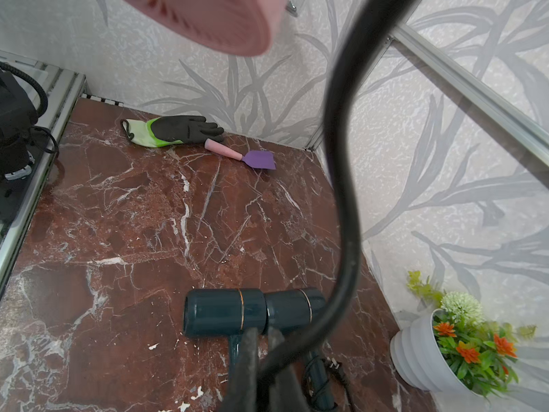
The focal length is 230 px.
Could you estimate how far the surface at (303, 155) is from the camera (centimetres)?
81.3
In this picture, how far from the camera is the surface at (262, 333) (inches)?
14.3
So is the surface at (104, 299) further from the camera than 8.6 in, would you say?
Yes
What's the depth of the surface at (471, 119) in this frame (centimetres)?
50.5
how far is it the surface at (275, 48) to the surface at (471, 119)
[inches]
19.1
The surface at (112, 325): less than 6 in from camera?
No
